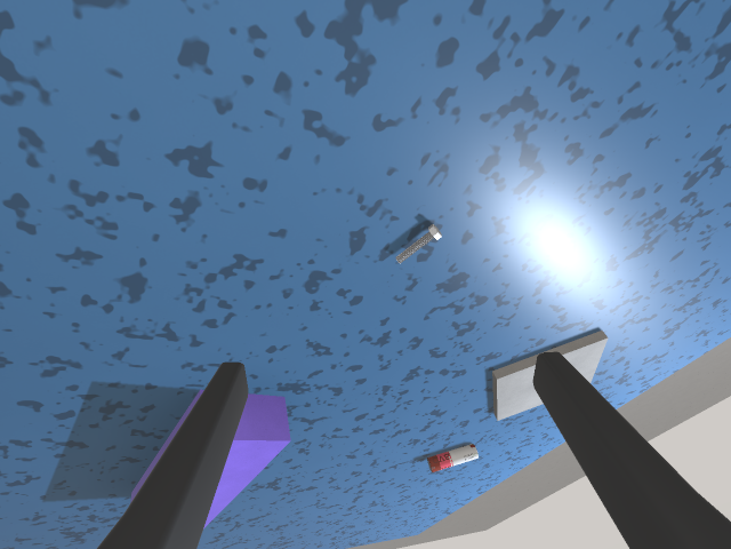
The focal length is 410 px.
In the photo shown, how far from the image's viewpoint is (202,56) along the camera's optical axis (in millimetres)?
115

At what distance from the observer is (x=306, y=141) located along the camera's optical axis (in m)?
0.140

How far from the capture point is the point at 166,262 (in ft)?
0.529

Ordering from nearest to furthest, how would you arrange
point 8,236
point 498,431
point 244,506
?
point 8,236
point 244,506
point 498,431

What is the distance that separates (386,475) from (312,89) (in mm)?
399

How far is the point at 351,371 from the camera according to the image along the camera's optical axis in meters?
0.257

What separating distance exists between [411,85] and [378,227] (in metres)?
0.060

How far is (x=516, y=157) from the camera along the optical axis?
16.9 centimetres

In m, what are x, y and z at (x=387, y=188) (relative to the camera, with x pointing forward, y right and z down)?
(0.163, 0.009, -0.034)

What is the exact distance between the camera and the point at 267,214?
0.158 m

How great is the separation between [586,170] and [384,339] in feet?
0.443

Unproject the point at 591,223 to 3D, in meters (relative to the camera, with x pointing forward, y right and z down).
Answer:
(0.213, 0.118, -0.027)

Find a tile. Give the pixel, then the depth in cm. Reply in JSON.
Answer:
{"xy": [520, 374], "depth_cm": 31.0}

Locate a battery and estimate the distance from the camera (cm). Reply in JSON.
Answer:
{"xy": [452, 458], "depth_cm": 40.9}

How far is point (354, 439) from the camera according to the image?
336mm

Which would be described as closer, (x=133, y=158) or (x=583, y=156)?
(x=133, y=158)

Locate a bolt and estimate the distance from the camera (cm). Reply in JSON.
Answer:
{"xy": [419, 243], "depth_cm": 18.5}

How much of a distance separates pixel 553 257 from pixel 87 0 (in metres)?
0.221

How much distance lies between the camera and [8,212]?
0.131 m

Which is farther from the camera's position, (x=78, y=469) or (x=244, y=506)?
(x=244, y=506)
